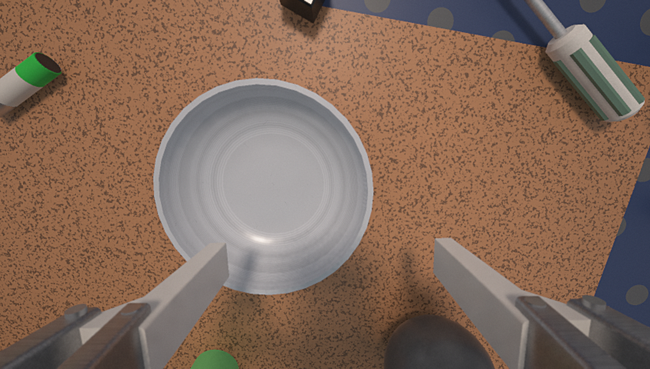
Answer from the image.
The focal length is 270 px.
### how far to strafe and how far to raise or lower to aim at the battery
Left: 181mm, then up: 88mm.

### Would the hand remain short of the battery following a 24mm forward move along its axis?
Yes.

